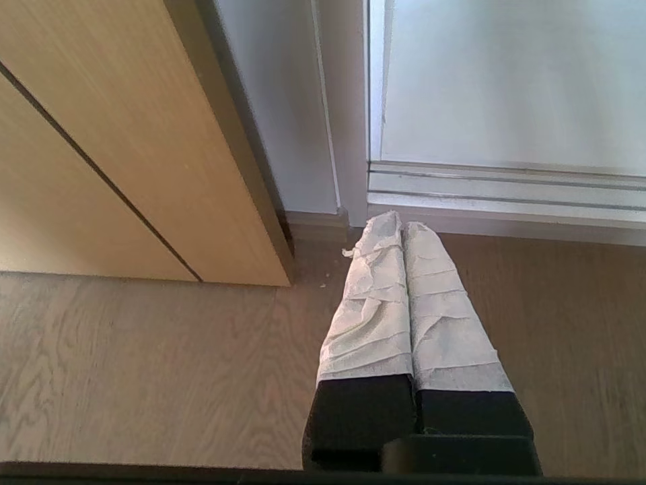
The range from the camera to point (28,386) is 0.718 metres.
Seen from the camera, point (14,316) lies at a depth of 0.774 metres.
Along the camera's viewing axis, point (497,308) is 0.717 metres out.
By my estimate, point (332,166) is 0.635 metres from the camera.
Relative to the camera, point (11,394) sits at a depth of 0.716 metres.
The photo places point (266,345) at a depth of 0.713 metres.
